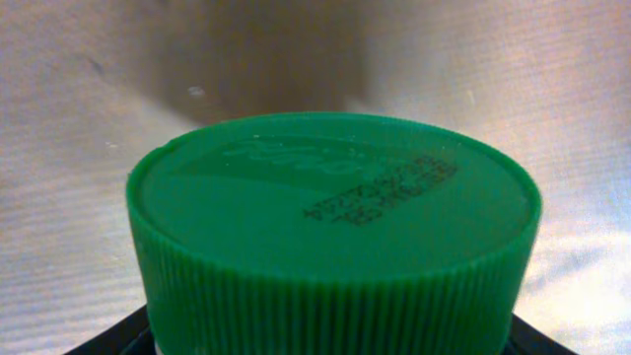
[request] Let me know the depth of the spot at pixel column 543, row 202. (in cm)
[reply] About 16.3 centimeters from the camera.
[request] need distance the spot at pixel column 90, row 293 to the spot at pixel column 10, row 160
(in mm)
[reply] Around 74 millimeters, point to point.
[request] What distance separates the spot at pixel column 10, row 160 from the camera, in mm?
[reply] It's roughly 135 millimeters from the lens.
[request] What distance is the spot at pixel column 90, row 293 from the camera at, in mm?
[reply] About 163 millimeters.
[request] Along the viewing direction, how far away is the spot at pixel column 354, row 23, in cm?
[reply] The camera is 12.5 centimeters from the spot at pixel column 354, row 23.
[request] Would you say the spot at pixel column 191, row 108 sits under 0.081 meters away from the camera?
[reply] No
